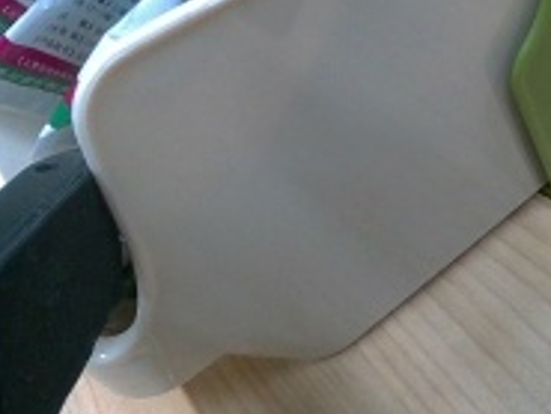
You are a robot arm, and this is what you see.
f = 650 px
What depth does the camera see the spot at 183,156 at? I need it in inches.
I'd estimate 3.3in.
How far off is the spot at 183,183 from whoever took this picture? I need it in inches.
3.4in.
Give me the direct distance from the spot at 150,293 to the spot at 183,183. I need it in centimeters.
Estimated: 1.9cm.
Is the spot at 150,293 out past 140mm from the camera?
no
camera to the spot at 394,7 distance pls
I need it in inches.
It's about 3.5in away.
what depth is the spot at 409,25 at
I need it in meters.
It's 0.093m away.
